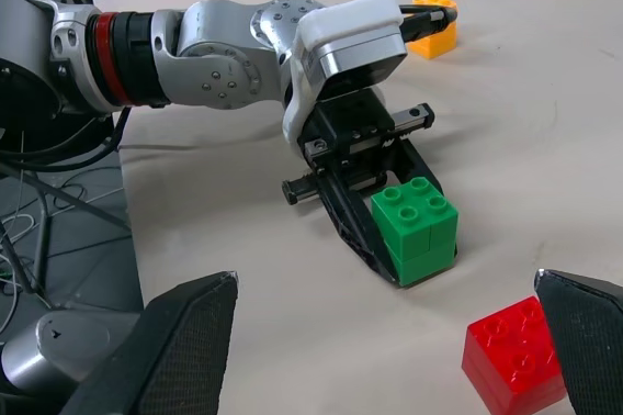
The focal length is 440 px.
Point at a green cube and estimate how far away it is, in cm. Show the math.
Position in the image: (415, 219)
Edge pixels: (380, 230), (450, 204)
Span in the image = √((450 - 380)² + (230 - 204)²) = 75 px
Real span ≈ 3.5 cm
Depth = focal length · real span / span in the image = 440 · 3.5 / 75 = 20.5 cm
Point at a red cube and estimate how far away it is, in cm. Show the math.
Position in the image: (510, 363)
Edge pixels: (491, 314), (536, 411)
Span in the image = √((536 - 491)² + (411 - 314)²) = 107 px
Real span ≈ 4.1 cm
Depth = focal length · real span / span in the image = 440 · 4.1 / 107 = 16.9 cm
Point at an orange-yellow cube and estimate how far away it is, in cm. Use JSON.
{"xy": [434, 45], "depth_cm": 35.5}
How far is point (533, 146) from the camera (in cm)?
27.1
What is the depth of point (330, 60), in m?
0.185
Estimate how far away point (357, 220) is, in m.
0.224
